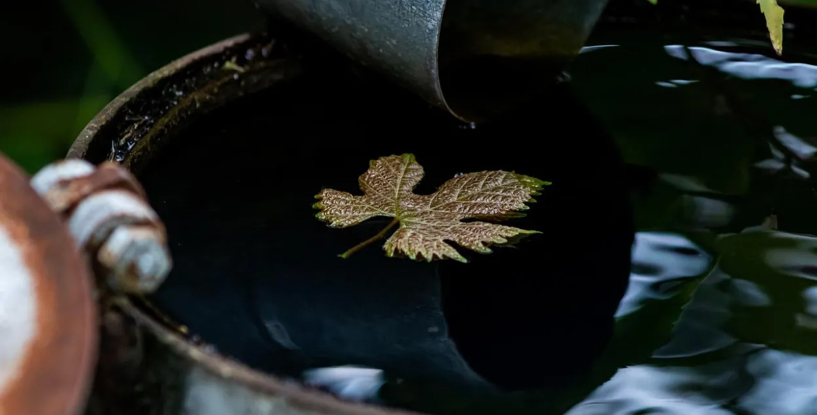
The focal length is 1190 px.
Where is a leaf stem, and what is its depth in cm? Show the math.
Location: (370, 239)
Opposite edges: (342, 257), (399, 221)
Size in pixels = sqrt((399 - 342)**2 + (257 - 221)**2) = 67 px
True size ~ 2.8 cm
Depth = focal length * true size / size in pixels = 1190 * 2.8 / 67 = 49.7 cm
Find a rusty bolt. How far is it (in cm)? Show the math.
Location: (108, 221)
Opposite edges: (57, 163), (160, 283)
Size in pixels = sqrt((160 - 57)**2 + (283 - 163)**2) = 158 px
True size ~ 4.9 cm
Depth = focal length * true size / size in pixels = 1190 * 4.9 / 158 = 36.9 cm
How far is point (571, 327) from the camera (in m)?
0.458
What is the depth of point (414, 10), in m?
0.539
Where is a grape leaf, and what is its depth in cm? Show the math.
Location: (431, 208)
Opposite edges: (314, 206), (526, 208)
Size in pixels = sqrt((526 - 314)**2 + (208 - 206)**2) = 212 px
True size ~ 9.2 cm
Depth = focal length * true size / size in pixels = 1190 * 9.2 / 212 = 51.6 cm
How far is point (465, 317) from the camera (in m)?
0.465
